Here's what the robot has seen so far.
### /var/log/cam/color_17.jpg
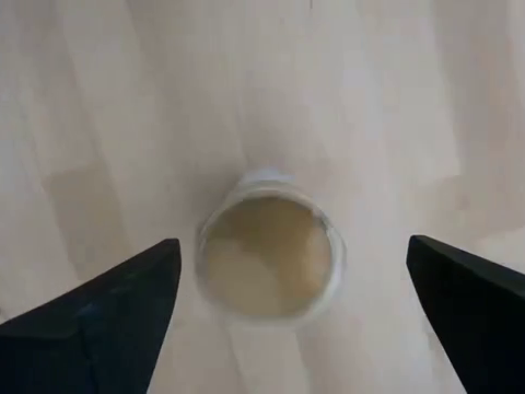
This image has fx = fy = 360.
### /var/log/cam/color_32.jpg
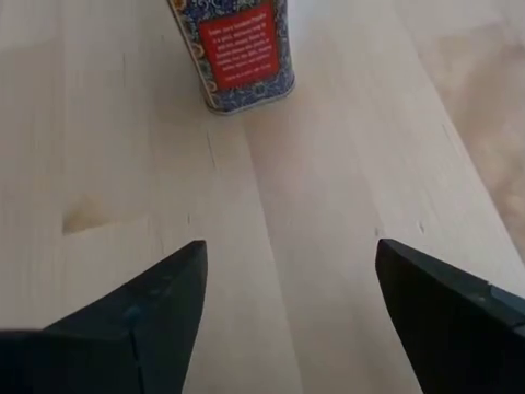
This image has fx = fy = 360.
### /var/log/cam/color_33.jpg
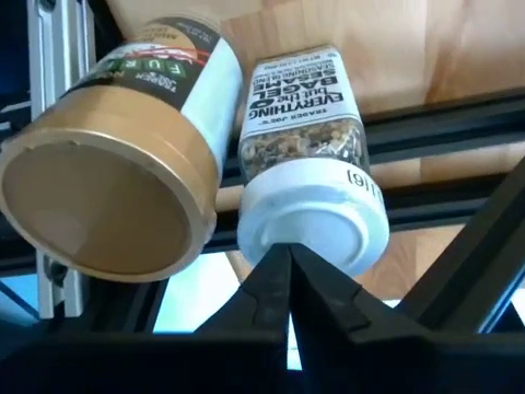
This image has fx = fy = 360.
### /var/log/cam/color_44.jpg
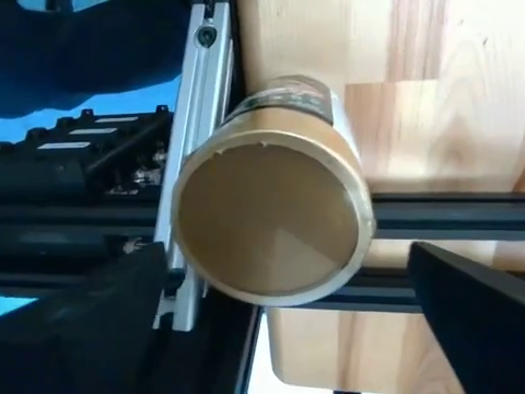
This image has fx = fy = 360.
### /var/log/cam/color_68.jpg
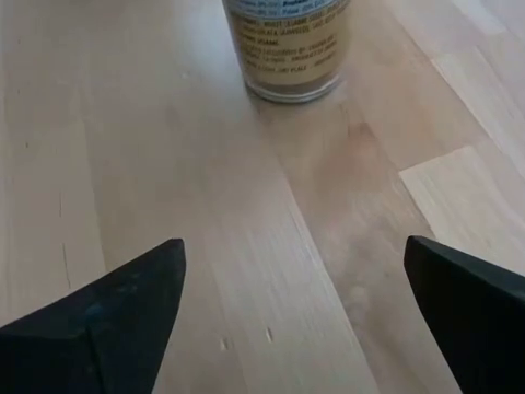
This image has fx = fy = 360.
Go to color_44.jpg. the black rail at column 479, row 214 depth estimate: 0.189 m
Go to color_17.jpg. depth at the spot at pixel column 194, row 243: 0.250 m
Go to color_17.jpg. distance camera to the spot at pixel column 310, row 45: 0.230 m
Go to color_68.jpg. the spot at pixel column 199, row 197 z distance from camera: 0.173 m
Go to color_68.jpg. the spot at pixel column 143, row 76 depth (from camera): 0.213 m
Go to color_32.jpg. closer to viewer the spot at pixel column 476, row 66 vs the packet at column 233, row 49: the packet at column 233, row 49
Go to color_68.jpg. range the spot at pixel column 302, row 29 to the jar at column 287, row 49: 0.011 m
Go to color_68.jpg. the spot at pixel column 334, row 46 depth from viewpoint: 0.166 m
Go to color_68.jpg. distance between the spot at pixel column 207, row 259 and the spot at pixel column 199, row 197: 0.032 m
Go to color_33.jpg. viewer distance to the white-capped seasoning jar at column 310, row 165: 0.103 m
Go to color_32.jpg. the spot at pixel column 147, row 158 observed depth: 0.176 m
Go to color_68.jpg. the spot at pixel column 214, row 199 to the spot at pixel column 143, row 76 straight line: 0.097 m
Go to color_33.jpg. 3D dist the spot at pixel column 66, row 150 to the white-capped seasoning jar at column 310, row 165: 0.067 m
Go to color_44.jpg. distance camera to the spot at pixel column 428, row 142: 0.194 m
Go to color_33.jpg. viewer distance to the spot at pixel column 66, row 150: 0.094 m
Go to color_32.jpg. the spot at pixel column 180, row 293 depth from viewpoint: 0.078 m
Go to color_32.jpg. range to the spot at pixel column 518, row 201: 0.147 m
